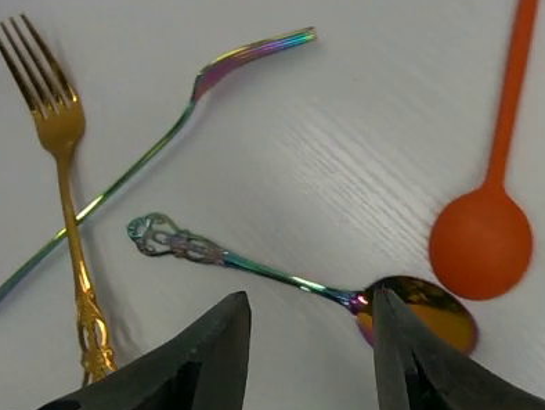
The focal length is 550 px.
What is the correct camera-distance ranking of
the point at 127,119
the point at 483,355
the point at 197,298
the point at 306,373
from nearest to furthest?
the point at 483,355
the point at 306,373
the point at 197,298
the point at 127,119

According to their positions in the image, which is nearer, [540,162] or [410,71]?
[540,162]

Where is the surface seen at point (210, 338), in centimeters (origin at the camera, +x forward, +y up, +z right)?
(10.6, -2.6, -1.2)

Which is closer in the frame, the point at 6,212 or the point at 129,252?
the point at 129,252

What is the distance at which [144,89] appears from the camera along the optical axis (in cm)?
27.8

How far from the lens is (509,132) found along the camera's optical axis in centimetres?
21.7

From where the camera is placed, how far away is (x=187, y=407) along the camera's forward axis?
0.270ft

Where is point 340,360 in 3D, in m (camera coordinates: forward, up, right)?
(0.229, -0.066, 0.029)

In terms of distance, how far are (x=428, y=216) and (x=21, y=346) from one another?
204 mm

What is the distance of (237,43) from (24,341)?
0.177 m

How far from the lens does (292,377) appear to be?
0.234 metres

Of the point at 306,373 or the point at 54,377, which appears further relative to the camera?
the point at 54,377

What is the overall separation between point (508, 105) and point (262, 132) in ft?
0.356

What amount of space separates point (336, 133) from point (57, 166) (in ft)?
0.456

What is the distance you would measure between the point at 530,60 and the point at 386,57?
6.2 cm

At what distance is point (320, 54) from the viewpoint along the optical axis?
0.254 metres

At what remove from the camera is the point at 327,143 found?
0.246m

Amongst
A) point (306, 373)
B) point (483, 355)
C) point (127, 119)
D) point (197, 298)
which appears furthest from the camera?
point (127, 119)

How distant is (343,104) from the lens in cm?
24.6

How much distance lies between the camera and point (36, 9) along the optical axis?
0.305 m

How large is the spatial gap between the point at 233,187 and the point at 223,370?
15.3cm

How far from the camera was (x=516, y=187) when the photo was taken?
0.716 feet

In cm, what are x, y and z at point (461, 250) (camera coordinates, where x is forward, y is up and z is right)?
(20.9, -1.8, 7.5)
